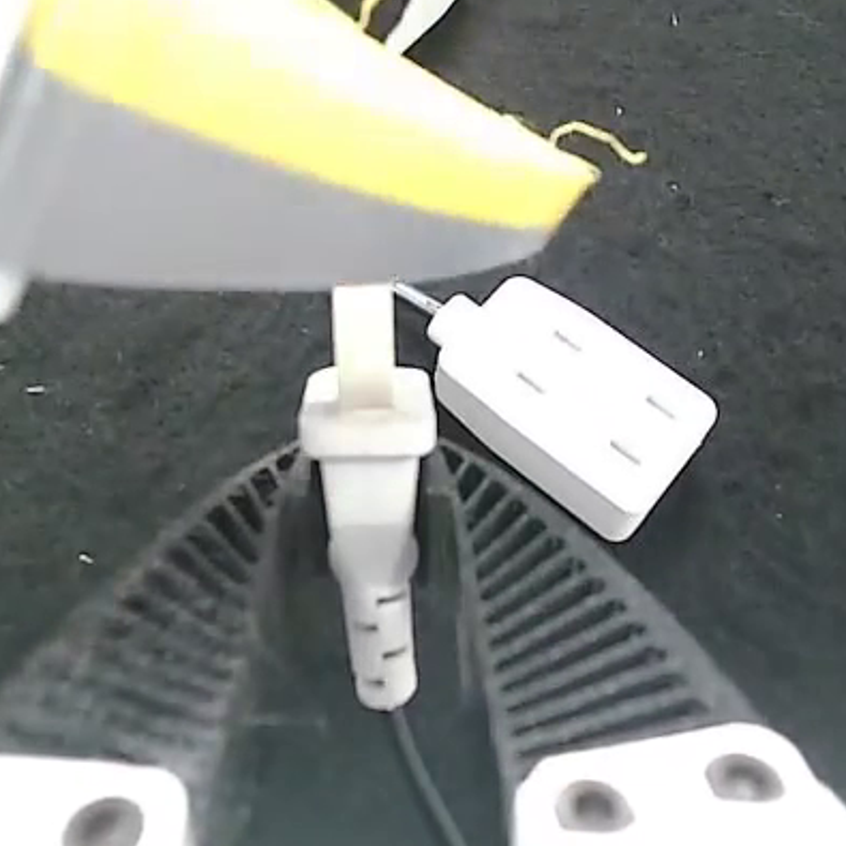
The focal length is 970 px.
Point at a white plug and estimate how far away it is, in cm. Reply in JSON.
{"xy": [363, 568], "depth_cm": 12.0}
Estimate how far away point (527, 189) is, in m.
0.091
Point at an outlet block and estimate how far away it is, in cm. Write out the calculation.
Location: (575, 395)
Edges: (444, 307), (671, 478)
Span in pixels = sqrt((671 - 444)**2 + (478 - 307)**2) = 284 px
Physical span ~ 5.4 cm
Distance = focal length * physical span / span in pixels = 970 * 5.4 / 284 = 18.4 cm
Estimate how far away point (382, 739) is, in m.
0.164
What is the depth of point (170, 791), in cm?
7.2
